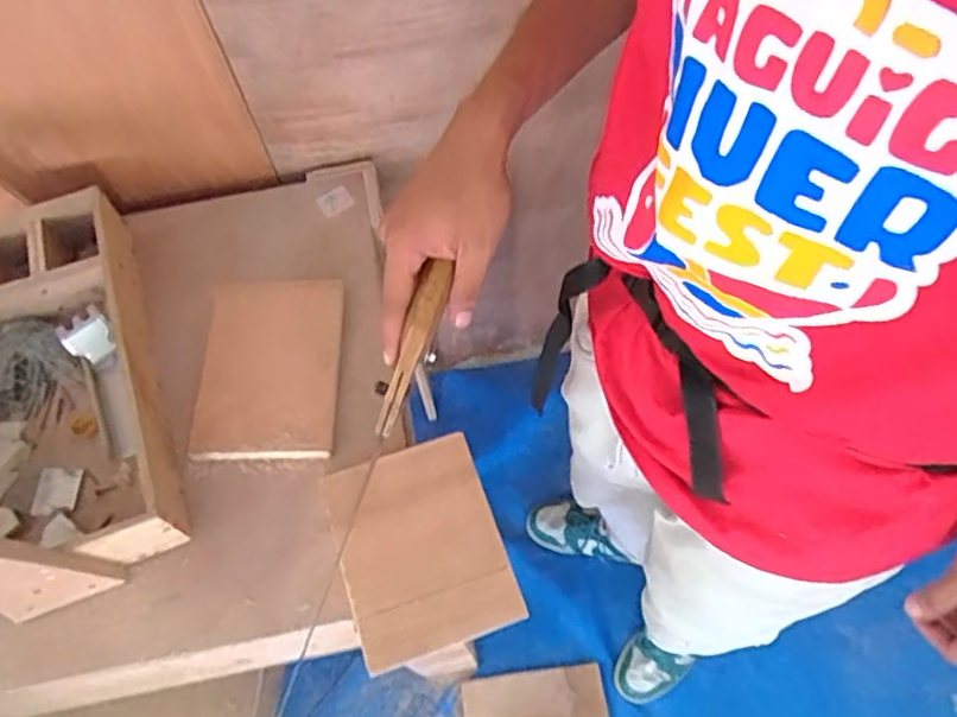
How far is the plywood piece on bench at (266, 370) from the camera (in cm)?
87.4
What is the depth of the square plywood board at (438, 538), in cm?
75.1
